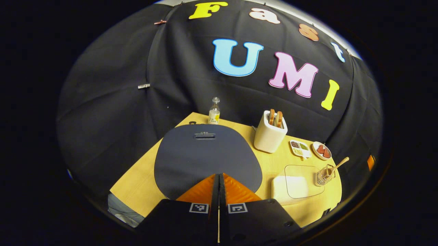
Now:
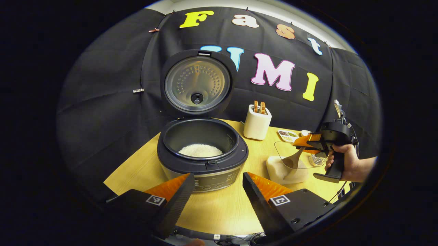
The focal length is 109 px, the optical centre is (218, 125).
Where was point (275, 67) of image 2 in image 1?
[297, 69]
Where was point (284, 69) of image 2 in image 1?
[306, 73]
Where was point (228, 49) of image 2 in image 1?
[245, 44]
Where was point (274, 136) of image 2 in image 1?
[285, 147]
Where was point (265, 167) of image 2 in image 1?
[270, 187]
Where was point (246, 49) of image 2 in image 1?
[266, 45]
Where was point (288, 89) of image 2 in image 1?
[308, 95]
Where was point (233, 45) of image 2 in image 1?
[251, 40]
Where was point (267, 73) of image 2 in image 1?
[287, 75]
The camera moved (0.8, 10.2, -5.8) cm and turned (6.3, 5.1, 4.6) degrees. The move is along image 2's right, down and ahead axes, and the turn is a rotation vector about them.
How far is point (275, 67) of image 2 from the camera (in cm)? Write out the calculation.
In image 1: (297, 69)
Lens distortion: too large to triangulate
Estimated depth ≈ 63.7 cm
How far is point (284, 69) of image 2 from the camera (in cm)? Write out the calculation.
In image 1: (306, 73)
Lens distortion: too large to triangulate
Estimated depth ≈ 63.3 cm
